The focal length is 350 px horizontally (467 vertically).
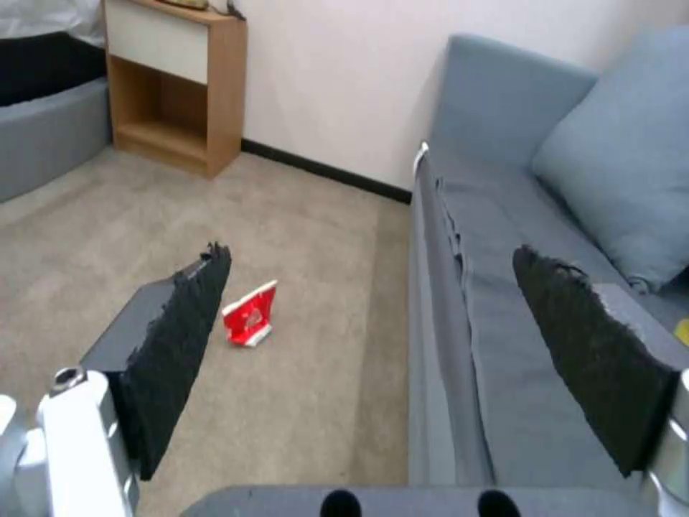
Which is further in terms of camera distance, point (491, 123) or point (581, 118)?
point (491, 123)

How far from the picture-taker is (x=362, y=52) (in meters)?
1.453

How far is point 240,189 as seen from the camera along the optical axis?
140.1 cm

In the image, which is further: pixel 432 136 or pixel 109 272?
pixel 432 136

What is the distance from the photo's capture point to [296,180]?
1.582m

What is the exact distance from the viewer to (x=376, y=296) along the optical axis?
1.108m

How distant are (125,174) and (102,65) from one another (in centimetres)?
34.4

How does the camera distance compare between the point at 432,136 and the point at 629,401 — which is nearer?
the point at 629,401

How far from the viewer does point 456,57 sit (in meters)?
1.312

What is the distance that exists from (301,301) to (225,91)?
0.796m

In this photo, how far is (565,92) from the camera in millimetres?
1241

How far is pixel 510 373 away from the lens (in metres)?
0.463

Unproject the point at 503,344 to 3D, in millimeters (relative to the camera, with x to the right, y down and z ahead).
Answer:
(227, 91, 503)

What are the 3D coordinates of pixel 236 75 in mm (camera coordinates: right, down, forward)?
(-466, -586, 1471)

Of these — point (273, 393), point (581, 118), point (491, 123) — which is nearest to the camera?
point (273, 393)

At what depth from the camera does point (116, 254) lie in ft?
3.149

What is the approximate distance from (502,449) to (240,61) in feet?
4.888

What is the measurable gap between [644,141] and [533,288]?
100.7 cm

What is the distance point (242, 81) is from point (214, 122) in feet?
0.858

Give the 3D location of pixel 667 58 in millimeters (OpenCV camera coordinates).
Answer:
(833, -393, 906)

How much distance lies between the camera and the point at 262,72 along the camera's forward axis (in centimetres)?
153.9

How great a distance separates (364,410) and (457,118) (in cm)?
96.5

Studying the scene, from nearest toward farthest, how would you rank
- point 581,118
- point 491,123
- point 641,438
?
point 641,438 → point 581,118 → point 491,123
